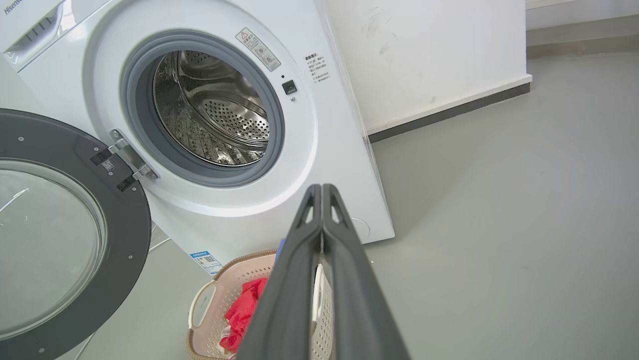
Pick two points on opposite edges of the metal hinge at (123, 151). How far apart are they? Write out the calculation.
True size ≈ 11.9 cm
Endpoints: (110, 136), (146, 177)
Size in the image = sqrt((146 - 110)^2 + (177 - 136)^2) = 55 px
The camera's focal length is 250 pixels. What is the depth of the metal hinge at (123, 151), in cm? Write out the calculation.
Distance from the camera = focal length * true size / size in the image = 250 * 11.9 / 55 = 54.1 cm
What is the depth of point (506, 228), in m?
0.587
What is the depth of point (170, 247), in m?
1.143
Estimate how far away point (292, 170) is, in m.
0.570
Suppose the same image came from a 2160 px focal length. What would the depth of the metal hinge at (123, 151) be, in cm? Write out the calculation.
Distance from the camera = focal length * true size / size in the image = 2160 * 11.9 / 55 = 467.3 cm
